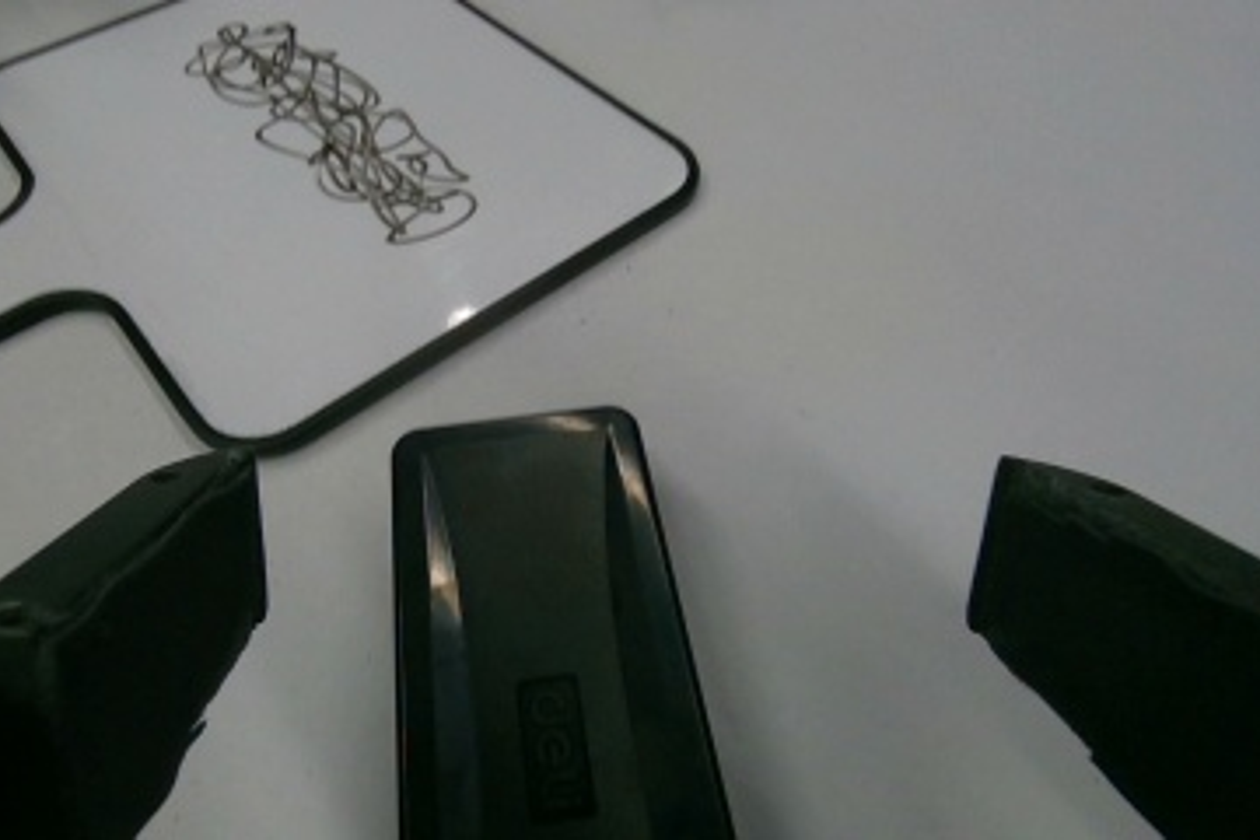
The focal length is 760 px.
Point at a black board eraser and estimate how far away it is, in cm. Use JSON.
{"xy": [558, 747], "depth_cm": 11.6}
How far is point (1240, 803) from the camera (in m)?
0.062
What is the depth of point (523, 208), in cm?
21.8
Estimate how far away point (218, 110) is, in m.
0.249
